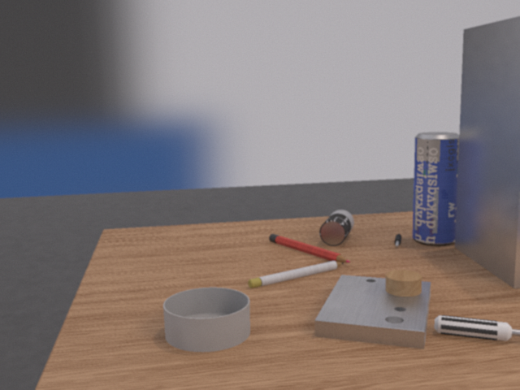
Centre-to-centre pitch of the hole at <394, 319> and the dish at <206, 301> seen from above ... 14.7 centimetres
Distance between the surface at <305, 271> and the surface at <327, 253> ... 6.2 centimetres
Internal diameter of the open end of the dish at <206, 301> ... 6.7 centimetres
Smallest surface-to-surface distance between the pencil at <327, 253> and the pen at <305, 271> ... 0.4 centimetres
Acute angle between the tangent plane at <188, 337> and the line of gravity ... 1°
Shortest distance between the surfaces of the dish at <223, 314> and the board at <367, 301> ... 5.2 centimetres
